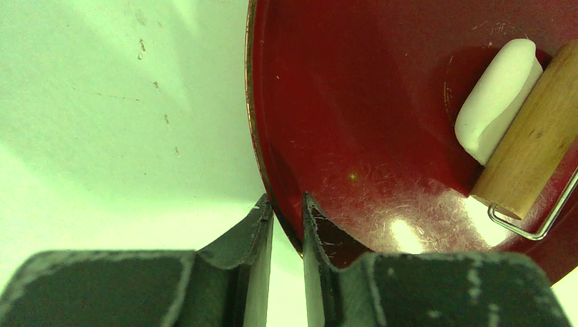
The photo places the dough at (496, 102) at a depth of sixteen centimetres.
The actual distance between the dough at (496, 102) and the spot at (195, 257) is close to eighteen centimetres.
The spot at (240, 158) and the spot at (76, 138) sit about seven centimetres from each other.
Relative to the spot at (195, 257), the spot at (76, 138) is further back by eight centimetres.
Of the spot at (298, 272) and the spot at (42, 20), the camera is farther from the spot at (298, 272).
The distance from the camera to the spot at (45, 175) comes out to twelve centimetres.
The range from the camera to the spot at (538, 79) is seventeen centimetres.
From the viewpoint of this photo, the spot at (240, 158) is fourteen centimetres away.
